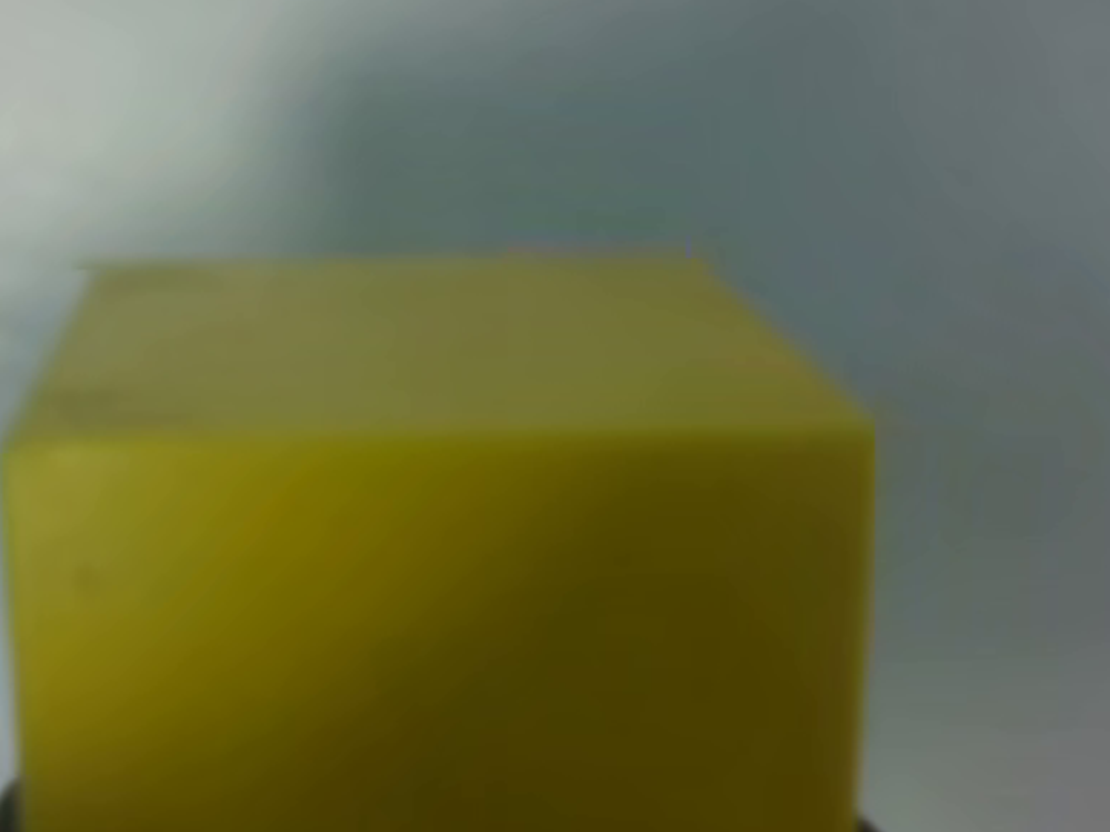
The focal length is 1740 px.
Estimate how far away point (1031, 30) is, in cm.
16.3
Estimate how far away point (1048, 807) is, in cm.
18.2
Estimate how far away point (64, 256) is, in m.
0.171
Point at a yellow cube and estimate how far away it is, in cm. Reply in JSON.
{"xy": [440, 635], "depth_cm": 8.6}
